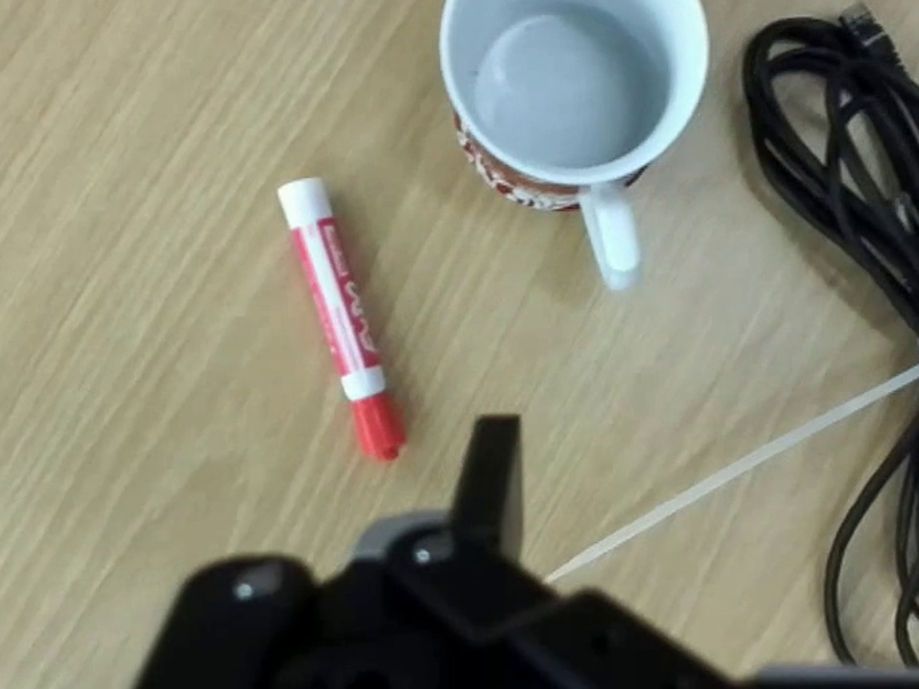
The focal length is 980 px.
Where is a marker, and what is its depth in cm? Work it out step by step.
Location: (341, 319)
Edge pixels: (298, 181), (390, 459)
Size in the image = sqrt((390 - 298)^2 + (459 - 181)^2) = 293 px
Physical size ≈ 12.1 cm
Depth = focal length * physical size / size in the image = 980 * 12.1 / 293 = 40.5 cm
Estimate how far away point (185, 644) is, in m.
0.098
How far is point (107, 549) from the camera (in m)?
0.417
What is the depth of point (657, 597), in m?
0.437
